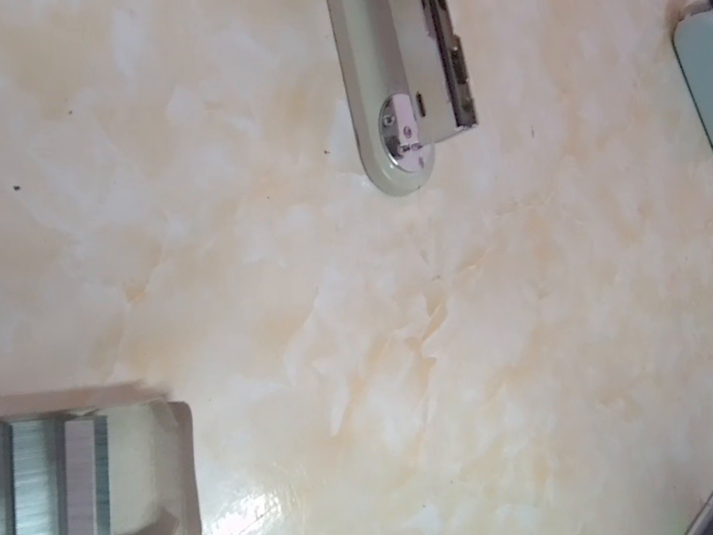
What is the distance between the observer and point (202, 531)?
0.569 ft

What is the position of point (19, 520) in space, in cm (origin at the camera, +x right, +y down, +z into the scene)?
(-8.3, 5.8, 13.3)

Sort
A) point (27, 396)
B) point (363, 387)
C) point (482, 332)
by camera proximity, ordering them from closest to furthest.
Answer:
point (27, 396) → point (363, 387) → point (482, 332)

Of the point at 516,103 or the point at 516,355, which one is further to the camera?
the point at 516,103

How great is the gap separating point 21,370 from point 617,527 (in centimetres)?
32.3

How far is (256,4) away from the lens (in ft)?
0.69

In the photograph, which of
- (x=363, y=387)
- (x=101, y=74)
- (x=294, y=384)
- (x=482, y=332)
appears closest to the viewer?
(x=101, y=74)

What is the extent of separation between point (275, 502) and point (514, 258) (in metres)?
0.17

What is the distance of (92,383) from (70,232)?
0.04m

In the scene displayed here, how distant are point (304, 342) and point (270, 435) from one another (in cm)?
3.3

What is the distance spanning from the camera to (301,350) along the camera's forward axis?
207 millimetres

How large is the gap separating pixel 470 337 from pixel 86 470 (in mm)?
175

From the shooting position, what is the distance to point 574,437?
0.32 meters

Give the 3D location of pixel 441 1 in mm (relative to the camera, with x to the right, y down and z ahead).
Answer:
(30, -92, 239)

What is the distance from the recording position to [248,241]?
0.646 feet

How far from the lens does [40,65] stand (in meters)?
0.16

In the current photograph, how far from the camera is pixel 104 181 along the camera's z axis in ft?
0.55

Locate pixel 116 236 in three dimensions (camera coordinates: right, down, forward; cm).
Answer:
(-7.0, -0.8, 16.7)

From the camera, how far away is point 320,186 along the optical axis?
220 mm

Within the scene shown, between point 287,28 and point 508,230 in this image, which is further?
point 508,230

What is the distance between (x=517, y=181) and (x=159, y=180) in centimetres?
18.9

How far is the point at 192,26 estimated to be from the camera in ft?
0.63
